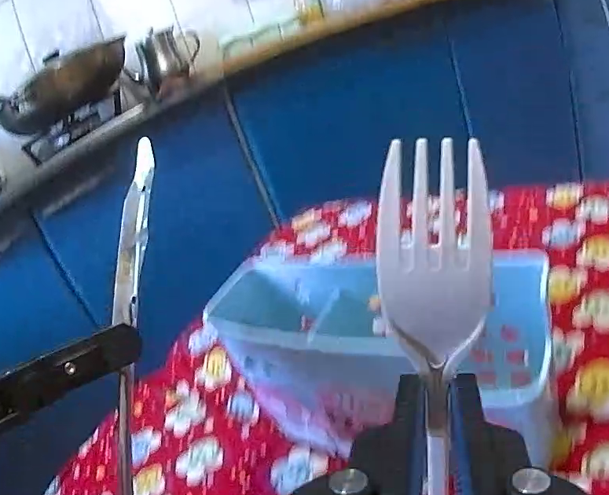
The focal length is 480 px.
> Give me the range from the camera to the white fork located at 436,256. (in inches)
The camera is 4.2 inches from the white fork located at 436,256.
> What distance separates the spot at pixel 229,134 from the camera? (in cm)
The camera is 80.2 centimetres from the spot at pixel 229,134.
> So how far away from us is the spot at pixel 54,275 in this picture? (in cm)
Estimated at 74.5 centimetres.
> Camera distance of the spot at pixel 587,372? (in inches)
That's 10.0 inches.
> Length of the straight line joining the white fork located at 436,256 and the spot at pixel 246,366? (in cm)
approx 20.5 centimetres
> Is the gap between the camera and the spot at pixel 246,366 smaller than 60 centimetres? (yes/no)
Yes
